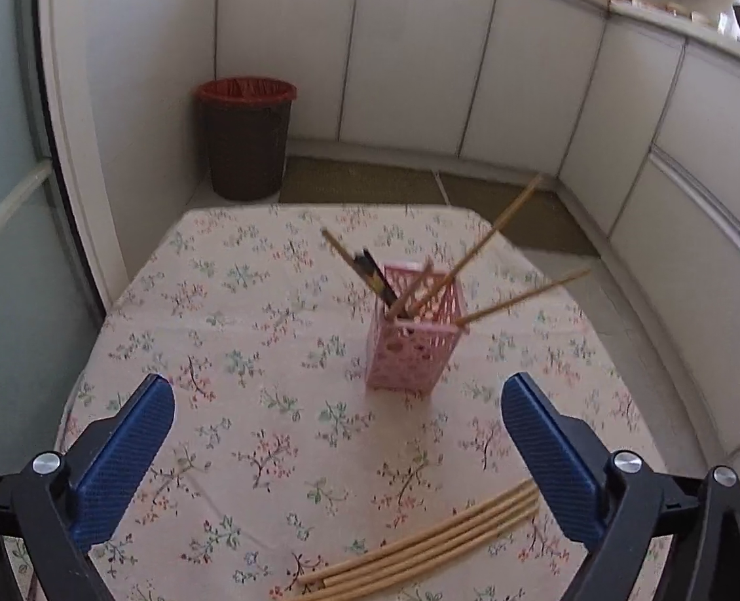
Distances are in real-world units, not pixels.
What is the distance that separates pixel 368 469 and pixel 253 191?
0.89 metres

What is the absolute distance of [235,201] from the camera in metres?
1.04

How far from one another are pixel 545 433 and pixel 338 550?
0.26m

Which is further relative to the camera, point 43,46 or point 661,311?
point 661,311

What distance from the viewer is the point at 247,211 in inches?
21.97

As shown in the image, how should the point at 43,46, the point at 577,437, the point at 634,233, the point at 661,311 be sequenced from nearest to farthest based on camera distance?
the point at 577,437 < the point at 43,46 < the point at 661,311 < the point at 634,233

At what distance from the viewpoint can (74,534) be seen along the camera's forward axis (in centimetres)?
5.1

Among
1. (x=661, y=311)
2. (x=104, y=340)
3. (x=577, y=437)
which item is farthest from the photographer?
(x=661, y=311)

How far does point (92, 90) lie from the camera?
43.4 cm

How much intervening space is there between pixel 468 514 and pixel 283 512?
154 millimetres

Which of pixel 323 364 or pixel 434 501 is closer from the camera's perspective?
pixel 434 501

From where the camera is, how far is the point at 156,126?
2.304 feet

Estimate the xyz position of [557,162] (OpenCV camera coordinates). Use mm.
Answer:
(688, -481, 1288)

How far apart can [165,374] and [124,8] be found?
0.59 metres

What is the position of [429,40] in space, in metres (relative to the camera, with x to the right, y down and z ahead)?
(0.186, -0.742, 0.985)

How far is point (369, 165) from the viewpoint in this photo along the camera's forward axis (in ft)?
4.20

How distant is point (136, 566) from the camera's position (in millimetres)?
221

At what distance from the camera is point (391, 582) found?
25.5cm

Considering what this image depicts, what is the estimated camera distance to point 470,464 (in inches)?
13.56

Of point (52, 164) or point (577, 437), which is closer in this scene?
point (577, 437)

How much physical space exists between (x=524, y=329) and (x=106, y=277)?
0.51 meters

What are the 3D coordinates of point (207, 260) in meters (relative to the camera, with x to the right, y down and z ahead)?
(-0.204, -0.048, 0.479)

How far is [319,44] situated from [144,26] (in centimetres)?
57.7
